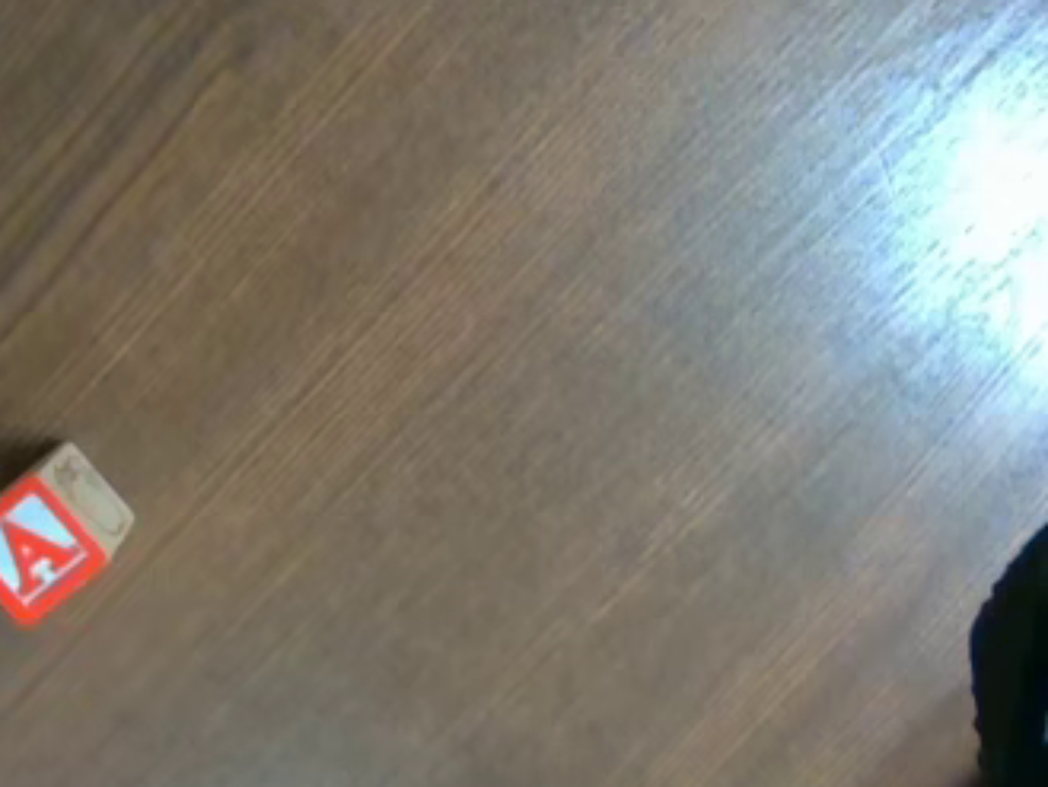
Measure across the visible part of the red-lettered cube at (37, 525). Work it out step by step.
Actual size: about 3.1 cm
Edges: (6, 489), (85, 581)
Size in the image = sqrt((85 - 6)^2 + (581 - 489)^2) = 121 px
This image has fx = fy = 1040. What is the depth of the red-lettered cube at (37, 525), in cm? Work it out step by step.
Depth = focal length * actual size / size in the image = 1040 * 3.1 / 121 = 26.6 cm
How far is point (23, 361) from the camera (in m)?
0.29
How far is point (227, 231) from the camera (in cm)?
28.5
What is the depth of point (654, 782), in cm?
30.8
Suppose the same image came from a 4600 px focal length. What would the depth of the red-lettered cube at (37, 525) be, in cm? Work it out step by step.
Depth = focal length * actual size / size in the image = 4600 * 3.1 / 121 = 117.9 cm
